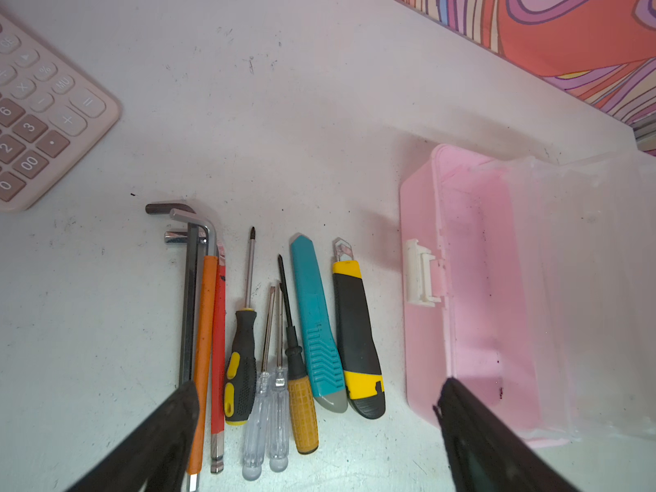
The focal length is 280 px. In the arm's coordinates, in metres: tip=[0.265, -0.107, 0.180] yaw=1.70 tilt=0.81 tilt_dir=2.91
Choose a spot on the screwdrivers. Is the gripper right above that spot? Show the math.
Screwdrivers: at (241, 366)
Where the gripper would land: (250, 357)
Gap right in the image ≈ -0.008 m
Gap up in the image ≈ -0.005 m
Image right, in the arm's axes = (cos(yaw), sin(yaw)) = (cos(1.70), sin(1.70)) = (-0.129, 0.992)
Image up, in the arm's axes = (-sin(yaw), cos(yaw)) = (-0.992, -0.129)
Move = gap right · image right + gap up · image up = -0.008 · (-0.129, 0.992) + (-0.005) · (-0.992, -0.129) = (0.006, -0.007) m
Goal = tip + move = (0.265, -0.107) + (0.006, -0.007) = (0.271, -0.114) m
Distance to move = √(0.006² + (-0.007)²) = 0.009 m
Lined up (within 0.02 m)? 0.009 < 0.02, so yes
